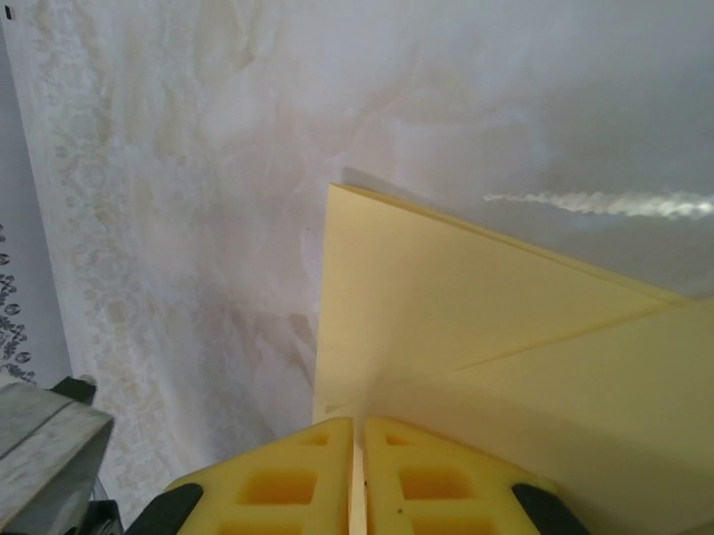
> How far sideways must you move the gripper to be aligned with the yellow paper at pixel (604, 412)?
It comes to 3.3 cm to the right.
